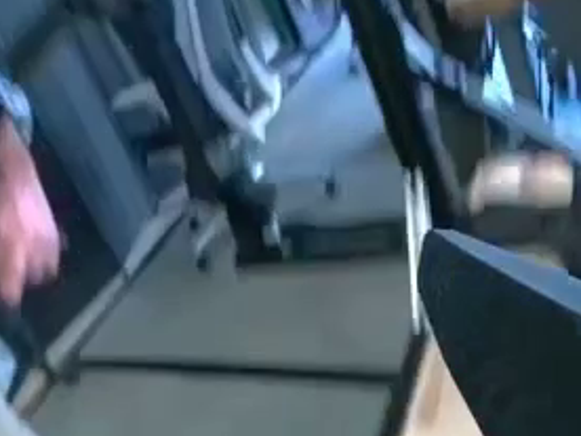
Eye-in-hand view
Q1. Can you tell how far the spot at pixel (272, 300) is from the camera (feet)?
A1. 8.1 ft.

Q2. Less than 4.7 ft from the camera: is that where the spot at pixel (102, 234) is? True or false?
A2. False.

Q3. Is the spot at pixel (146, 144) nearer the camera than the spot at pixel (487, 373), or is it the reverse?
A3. The spot at pixel (487, 373).

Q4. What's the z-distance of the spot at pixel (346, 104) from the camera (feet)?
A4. 11.6 ft.

